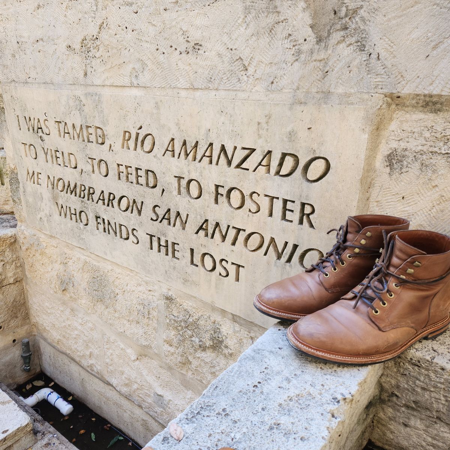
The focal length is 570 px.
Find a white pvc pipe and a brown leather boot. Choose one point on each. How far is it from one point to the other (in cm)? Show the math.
White pvc pipe: pixel (50, 399), depth ≈ 196.7 cm
Brown leather boot: pixel (330, 270), depth ≈ 98.5 cm
Offset in the image plane ≈ 95.1 cm
Depth offset = 196.7 − 98.5 = 98.2 cm
Total distance = √(offset in the image plane² + depth offset²) = √(95.1² + 98.2²) = 136.7 cm
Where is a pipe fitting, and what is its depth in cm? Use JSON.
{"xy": [26, 354], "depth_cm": 211.8}
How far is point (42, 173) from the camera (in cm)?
173.7
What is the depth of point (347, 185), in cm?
105.7
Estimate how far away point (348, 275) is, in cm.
97.4
